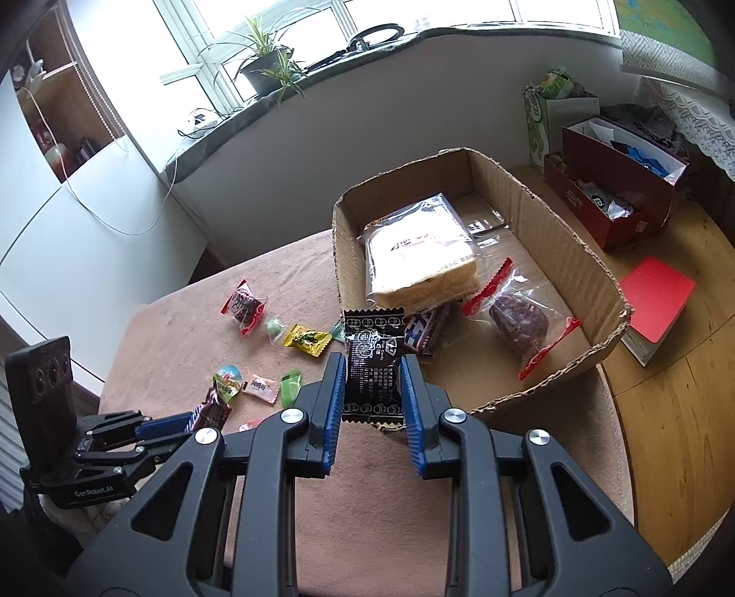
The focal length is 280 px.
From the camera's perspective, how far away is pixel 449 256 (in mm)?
198

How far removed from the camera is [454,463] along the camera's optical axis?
64 mm

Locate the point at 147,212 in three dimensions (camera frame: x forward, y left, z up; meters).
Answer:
(0.637, 0.666, 0.233)

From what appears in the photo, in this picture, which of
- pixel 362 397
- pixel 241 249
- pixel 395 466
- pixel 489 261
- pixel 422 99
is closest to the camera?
pixel 362 397

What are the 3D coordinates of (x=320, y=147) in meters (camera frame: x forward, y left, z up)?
(0.684, 0.130, 0.384)

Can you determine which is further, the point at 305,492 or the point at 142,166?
the point at 142,166

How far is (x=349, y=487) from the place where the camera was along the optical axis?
170mm

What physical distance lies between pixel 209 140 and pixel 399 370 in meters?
0.831

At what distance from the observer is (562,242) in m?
0.173

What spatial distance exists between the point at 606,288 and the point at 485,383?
0.107m

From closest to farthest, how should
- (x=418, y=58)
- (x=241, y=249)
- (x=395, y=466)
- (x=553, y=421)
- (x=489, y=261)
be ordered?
(x=553, y=421), (x=395, y=466), (x=489, y=261), (x=418, y=58), (x=241, y=249)

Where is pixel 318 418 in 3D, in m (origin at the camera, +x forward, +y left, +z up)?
(0.078, 0.015, -0.039)

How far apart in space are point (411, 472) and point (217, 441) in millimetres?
150

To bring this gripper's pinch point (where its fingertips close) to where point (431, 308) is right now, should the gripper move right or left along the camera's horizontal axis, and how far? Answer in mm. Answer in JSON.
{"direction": "right", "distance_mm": 44}

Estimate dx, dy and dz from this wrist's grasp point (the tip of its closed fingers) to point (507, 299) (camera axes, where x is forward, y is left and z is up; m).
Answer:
(0.047, -0.093, 0.030)

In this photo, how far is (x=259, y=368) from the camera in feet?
0.909

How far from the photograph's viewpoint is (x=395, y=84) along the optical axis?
56.1cm

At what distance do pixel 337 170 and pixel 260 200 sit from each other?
25.8 centimetres

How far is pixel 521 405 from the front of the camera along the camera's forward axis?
0.161m

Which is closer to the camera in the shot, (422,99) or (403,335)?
(403,335)

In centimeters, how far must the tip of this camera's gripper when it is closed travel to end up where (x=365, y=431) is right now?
9.8

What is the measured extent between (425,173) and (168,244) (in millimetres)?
803

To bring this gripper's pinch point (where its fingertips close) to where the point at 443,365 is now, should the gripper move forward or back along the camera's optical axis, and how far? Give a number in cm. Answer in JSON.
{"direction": "forward", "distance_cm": 7.4}

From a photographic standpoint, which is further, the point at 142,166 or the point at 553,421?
the point at 142,166

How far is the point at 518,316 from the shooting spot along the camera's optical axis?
166mm

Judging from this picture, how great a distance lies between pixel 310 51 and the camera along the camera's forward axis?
96.4 cm

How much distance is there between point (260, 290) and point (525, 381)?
323 millimetres
